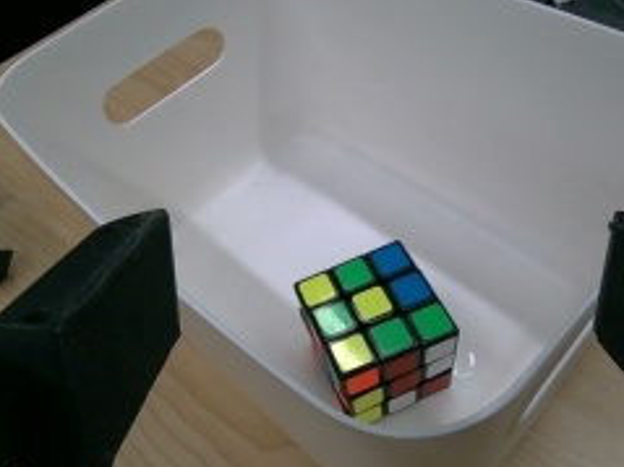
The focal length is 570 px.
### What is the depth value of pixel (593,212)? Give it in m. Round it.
0.27 m.

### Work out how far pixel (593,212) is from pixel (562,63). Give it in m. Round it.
0.08 m.

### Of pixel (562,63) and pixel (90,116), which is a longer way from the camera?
Pixel (90,116).

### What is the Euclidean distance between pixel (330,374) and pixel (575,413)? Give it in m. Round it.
0.12 m.

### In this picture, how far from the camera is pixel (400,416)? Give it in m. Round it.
0.28 m.

